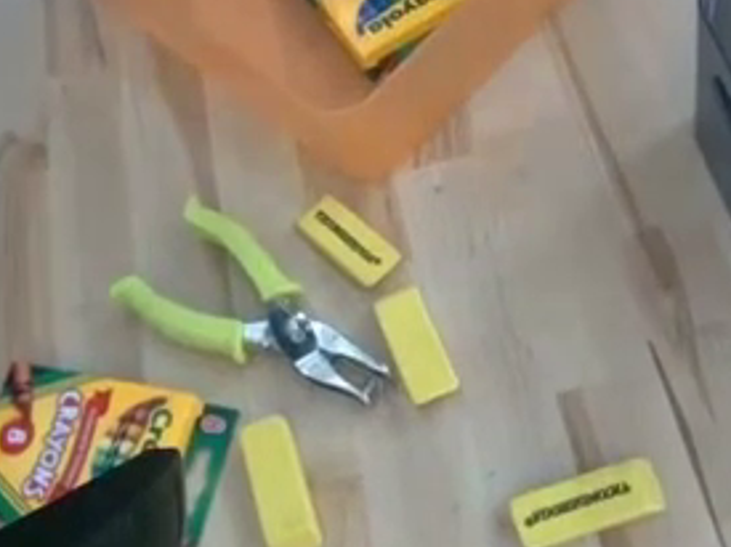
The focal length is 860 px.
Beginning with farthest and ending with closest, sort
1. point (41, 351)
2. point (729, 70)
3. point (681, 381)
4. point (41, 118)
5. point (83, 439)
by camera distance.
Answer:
1. point (41, 118)
2. point (41, 351)
3. point (83, 439)
4. point (681, 381)
5. point (729, 70)

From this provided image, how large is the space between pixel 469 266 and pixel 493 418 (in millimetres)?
73

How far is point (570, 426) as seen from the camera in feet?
1.146

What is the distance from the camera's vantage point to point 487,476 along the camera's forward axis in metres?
0.347

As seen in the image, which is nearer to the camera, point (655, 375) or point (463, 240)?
point (655, 375)

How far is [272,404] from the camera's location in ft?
1.249

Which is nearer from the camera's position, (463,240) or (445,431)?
(445,431)

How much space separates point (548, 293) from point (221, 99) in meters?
0.204

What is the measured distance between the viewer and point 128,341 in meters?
0.411

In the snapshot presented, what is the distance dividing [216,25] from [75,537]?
1.463 ft

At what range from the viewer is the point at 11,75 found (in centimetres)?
50.7

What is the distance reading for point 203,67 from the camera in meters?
0.477

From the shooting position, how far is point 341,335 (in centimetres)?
38.4

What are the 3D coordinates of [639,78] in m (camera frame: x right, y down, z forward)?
(0.132, -0.093, 0.420)

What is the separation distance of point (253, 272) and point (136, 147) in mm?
117

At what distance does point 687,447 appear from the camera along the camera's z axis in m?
0.335

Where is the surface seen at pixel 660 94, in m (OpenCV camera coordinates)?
(0.141, -0.085, 0.413)

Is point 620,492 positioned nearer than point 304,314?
Yes

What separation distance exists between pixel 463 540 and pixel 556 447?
54mm

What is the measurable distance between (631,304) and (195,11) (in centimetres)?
29.2

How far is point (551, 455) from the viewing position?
34.6 centimetres

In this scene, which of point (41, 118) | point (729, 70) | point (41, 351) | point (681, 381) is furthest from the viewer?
point (41, 118)

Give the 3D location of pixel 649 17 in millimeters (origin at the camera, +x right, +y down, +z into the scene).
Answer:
(142, -127, 435)
